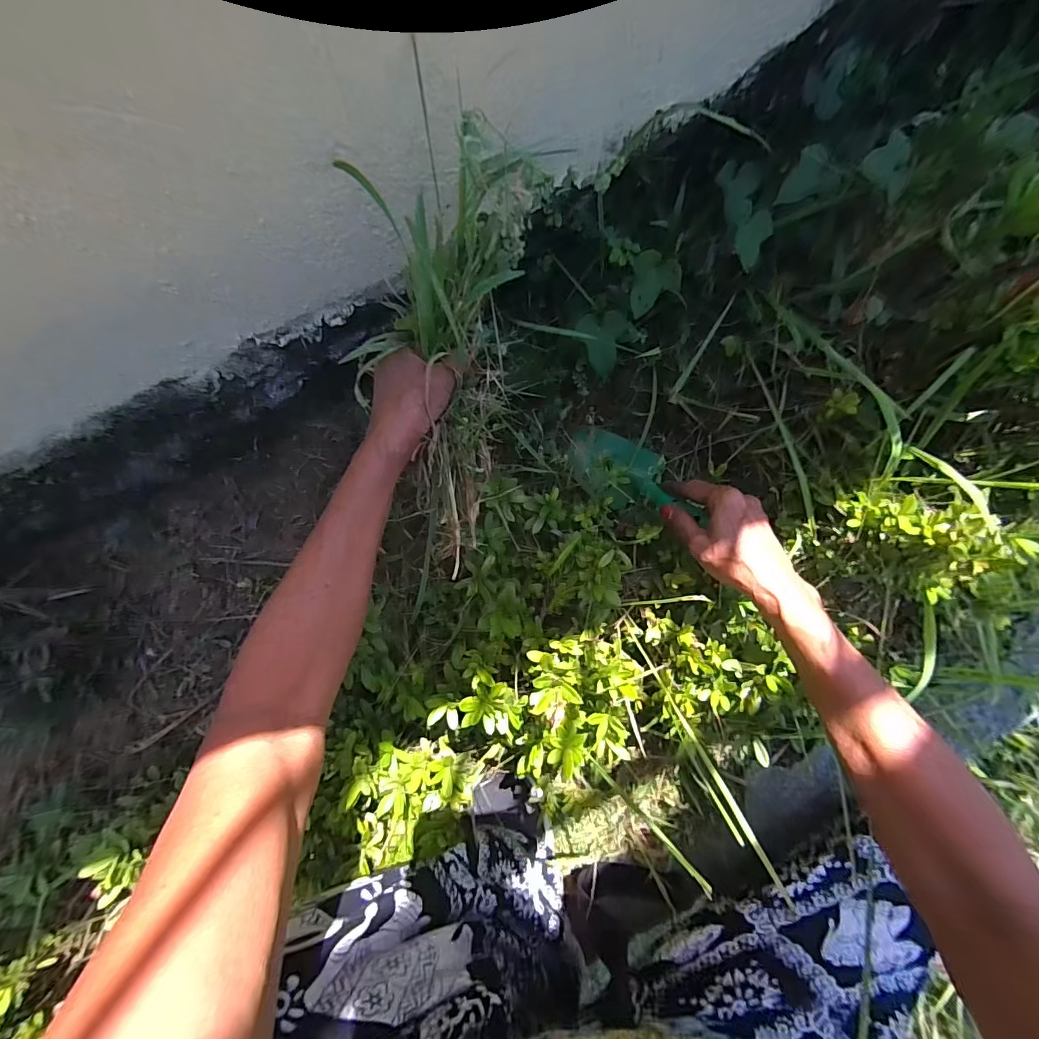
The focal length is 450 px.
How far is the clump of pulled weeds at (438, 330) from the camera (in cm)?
33.8
